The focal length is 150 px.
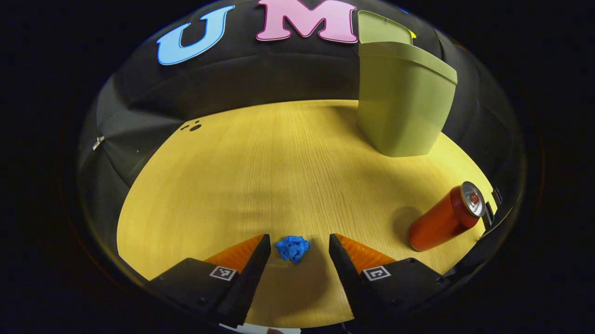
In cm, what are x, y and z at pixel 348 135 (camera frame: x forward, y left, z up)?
(34.1, -12.3, 10.1)

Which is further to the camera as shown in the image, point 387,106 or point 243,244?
point 387,106

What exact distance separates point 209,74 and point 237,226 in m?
0.544

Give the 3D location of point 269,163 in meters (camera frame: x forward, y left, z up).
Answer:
(0.276, 0.054, 0.016)

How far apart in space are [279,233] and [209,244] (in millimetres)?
106

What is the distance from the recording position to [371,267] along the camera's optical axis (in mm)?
71

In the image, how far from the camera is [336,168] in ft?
0.853

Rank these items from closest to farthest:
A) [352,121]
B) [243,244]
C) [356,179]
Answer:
[243,244]
[356,179]
[352,121]

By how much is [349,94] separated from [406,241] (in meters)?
0.604

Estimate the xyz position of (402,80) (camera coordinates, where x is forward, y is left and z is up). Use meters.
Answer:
(0.153, -0.173, 0.172)

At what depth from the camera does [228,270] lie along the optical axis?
6.4cm

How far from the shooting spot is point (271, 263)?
14.5 centimetres

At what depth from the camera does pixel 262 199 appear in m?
0.217

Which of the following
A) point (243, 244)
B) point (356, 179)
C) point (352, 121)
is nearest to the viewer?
point (243, 244)

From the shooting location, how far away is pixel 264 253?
0.117 metres

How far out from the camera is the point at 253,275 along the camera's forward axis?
78 mm

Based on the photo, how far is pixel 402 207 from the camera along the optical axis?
190mm

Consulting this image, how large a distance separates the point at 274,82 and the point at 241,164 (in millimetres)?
384

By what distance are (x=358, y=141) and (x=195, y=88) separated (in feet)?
1.954

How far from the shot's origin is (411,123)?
0.203 m

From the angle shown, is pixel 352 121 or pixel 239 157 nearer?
pixel 239 157

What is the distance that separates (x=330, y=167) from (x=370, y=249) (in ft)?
0.602

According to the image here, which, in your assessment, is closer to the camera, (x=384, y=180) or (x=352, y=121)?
(x=384, y=180)
